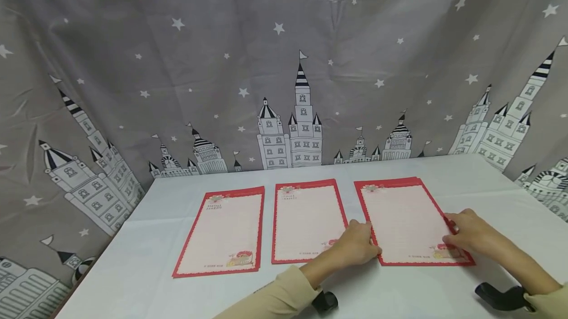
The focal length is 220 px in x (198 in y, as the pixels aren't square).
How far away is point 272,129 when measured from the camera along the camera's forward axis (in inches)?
24.28

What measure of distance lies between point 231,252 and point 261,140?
0.33m

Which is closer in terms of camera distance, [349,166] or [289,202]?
[289,202]

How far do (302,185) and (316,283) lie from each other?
308 millimetres

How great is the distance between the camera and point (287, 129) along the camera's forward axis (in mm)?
619

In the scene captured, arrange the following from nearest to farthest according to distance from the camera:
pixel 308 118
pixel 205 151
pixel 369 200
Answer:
pixel 369 200 < pixel 308 118 < pixel 205 151

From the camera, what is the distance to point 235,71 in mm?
532

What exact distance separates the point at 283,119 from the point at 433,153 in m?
0.47

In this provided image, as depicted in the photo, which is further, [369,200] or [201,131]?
[201,131]

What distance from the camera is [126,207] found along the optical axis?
58.9 cm

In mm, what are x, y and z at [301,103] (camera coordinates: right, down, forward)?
(47, -163, 570)

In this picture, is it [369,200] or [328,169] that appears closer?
[369,200]

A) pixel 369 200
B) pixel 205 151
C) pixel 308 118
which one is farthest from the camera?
pixel 205 151

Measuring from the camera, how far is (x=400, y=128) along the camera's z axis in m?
0.61

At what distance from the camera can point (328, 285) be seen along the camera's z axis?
401mm

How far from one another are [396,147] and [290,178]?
1.108 feet

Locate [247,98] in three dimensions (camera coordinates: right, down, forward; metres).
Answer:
(-0.094, -0.178, 0.573)

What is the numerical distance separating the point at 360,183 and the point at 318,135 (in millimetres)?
189

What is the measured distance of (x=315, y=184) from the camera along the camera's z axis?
609 millimetres

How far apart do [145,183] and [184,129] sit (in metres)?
0.24

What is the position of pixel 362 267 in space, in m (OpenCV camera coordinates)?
(0.151, 0.230, 0.415)

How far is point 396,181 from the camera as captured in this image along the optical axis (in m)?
0.58

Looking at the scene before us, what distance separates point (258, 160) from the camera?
68.3 centimetres
